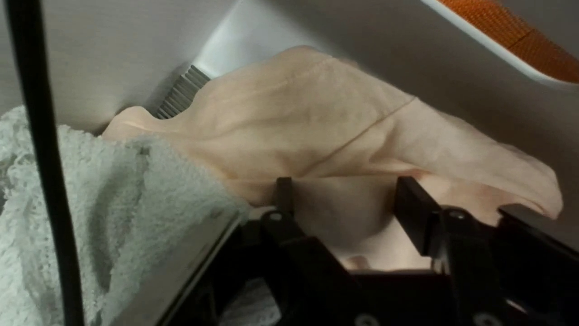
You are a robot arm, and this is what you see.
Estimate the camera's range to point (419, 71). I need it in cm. 22.2 centimetres
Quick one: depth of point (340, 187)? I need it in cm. 15.6 centimetres
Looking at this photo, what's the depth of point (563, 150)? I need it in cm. 18.1 centimetres
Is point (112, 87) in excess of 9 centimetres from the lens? Yes
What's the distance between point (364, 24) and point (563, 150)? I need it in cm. 13.5 centimetres
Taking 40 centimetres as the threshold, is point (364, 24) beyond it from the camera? No
